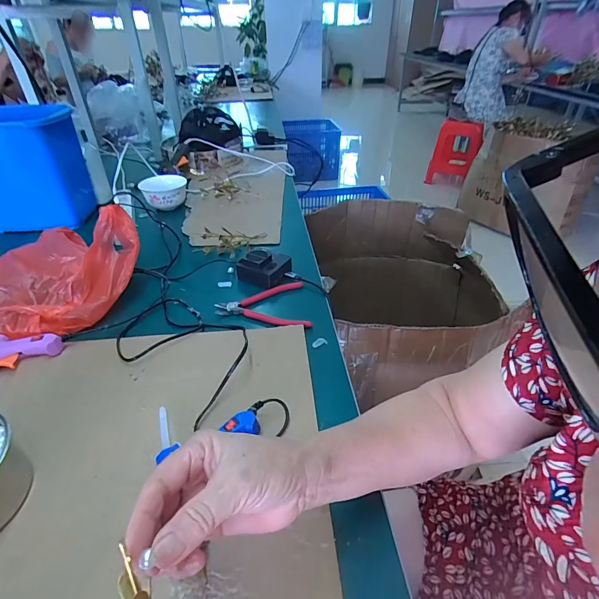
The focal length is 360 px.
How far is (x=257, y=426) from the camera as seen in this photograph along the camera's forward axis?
380 mm

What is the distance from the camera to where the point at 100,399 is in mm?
448

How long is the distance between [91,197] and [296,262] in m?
0.609

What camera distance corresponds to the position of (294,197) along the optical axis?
45.82 inches

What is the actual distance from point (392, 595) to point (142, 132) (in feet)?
5.740

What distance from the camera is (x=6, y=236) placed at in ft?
2.781

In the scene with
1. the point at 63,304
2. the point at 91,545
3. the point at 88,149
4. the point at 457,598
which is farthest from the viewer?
the point at 88,149

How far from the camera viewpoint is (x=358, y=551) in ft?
1.036

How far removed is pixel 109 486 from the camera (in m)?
0.368

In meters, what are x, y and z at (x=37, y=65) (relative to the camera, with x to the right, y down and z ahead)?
(-1.497, -1.338, 2.073)

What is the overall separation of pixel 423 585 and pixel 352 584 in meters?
0.155

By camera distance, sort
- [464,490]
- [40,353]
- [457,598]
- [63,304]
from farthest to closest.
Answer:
[63,304] > [40,353] > [464,490] > [457,598]

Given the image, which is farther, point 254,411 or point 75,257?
point 75,257

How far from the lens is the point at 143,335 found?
1.785ft

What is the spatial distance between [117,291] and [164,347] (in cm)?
15.6

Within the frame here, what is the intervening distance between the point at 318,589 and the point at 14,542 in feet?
0.908

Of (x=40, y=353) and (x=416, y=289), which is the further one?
(x=416, y=289)

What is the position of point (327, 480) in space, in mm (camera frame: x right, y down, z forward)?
(20, 134, 269)

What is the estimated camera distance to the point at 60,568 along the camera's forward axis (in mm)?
314

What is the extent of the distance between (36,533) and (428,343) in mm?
536

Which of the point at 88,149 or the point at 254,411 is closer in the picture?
the point at 254,411

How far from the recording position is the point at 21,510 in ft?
1.149

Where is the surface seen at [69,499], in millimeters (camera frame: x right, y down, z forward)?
(-227, 197, 359)
